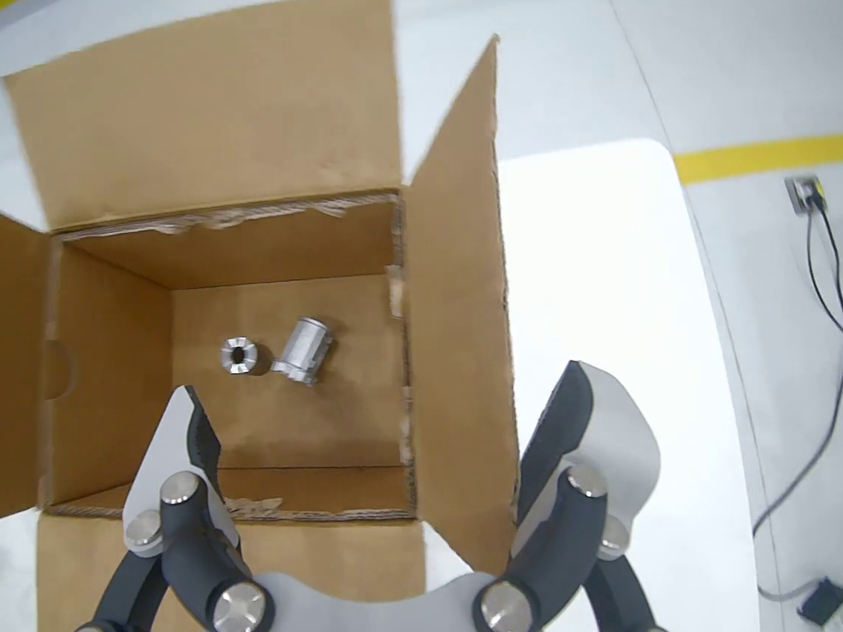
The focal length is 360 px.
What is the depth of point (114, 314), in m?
0.354
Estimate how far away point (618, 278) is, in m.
0.390
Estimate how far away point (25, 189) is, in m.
1.200
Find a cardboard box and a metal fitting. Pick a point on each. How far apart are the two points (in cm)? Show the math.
Cardboard box: at (218, 168), depth ≈ 25.9 cm
Metal fitting: at (303, 353), depth ≈ 36.5 cm
Difference in the image plane ≈ 14.4 cm
Depth difference = 36.5 − 25.9 = 10.6 cm
Distance = √(difference in the image plane² + depth difference²) = √(14.4² + 10.6²) = 17.9 cm
